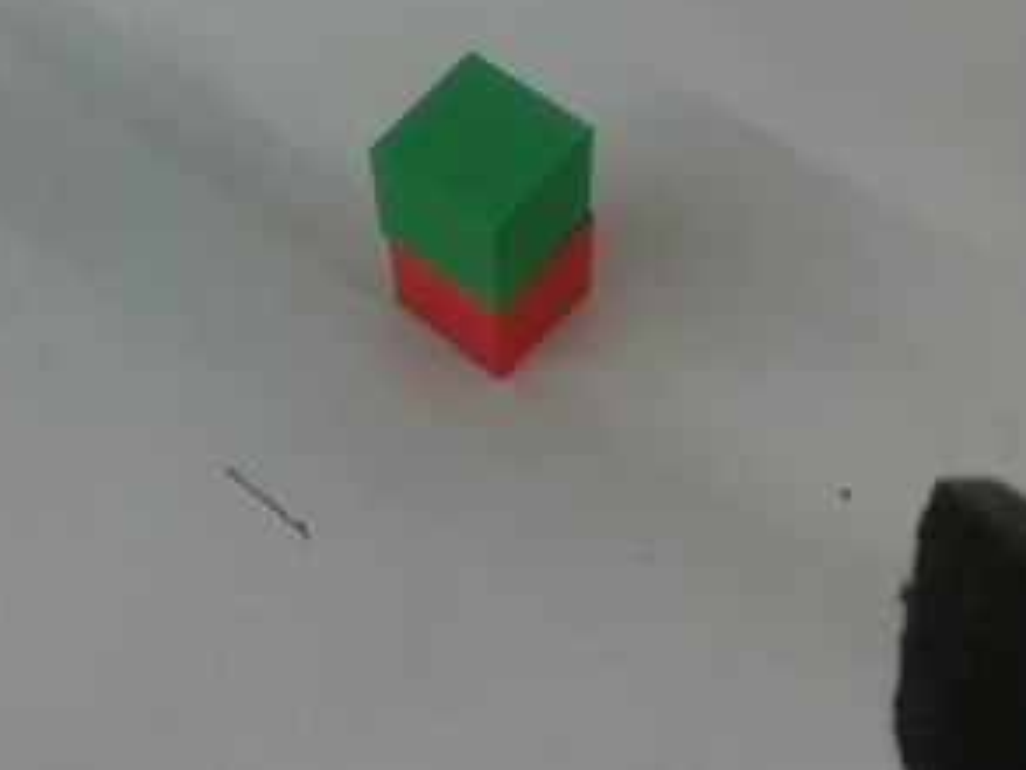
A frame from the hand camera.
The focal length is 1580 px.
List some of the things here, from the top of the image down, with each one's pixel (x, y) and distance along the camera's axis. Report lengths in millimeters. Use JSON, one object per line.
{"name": "green cube", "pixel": [484, 176], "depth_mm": 471}
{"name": "red cube", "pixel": [495, 337], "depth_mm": 518}

